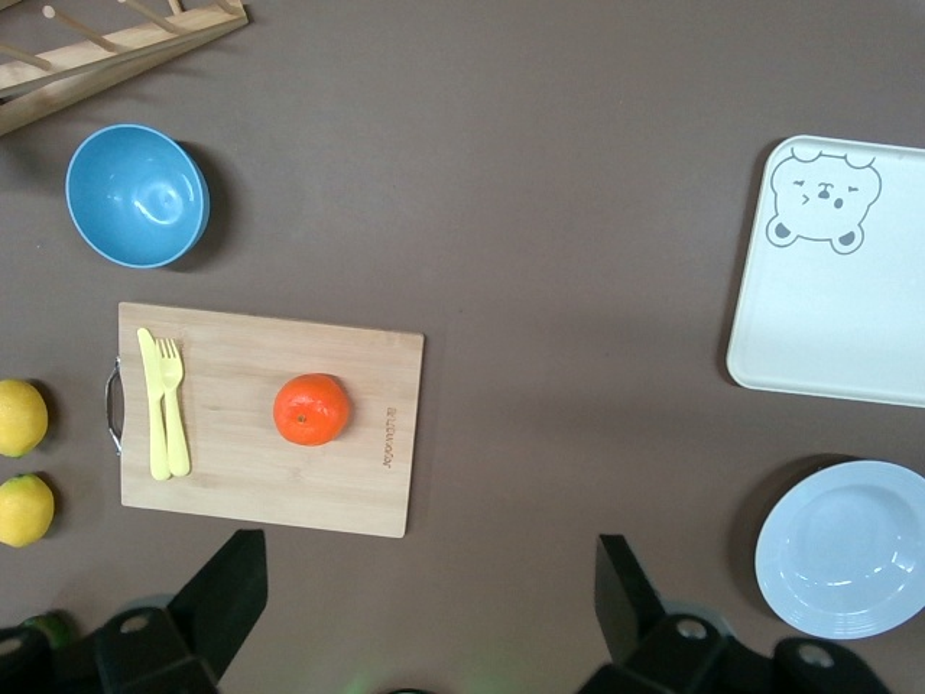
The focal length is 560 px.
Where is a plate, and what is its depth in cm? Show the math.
Pixel: (827, 324)
Opposite edges: (824, 395), (851, 142)
Apparent span = sqrt((851 - 824)^2 + (395 - 142)^2) = 254 px
Actual span: about 26.7 cm
Depth = focal length * actual span / apparent span = 560 * 26.7 / 254 = 58.9 cm
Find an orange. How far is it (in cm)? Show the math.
Pixel: (312, 408)
Opposite edges: (273, 409), (350, 409)
Apparent span = 350 - 273 = 77 px
Actual span: about 7.6 cm
Depth = focal length * actual span / apparent span = 560 * 7.6 / 77 = 55.3 cm
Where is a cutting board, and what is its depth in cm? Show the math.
Pixel: (349, 485)
Opposite edges: (125, 404), (414, 436)
Apparent span = sqrt((414 - 125)^2 + (436 - 404)^2) = 291 px
Actual span: about 32.5 cm
Depth = focal length * actual span / apparent span = 560 * 32.5 / 291 = 62.5 cm
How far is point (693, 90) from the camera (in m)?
0.564
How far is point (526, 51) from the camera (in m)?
0.558
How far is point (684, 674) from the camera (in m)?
0.092
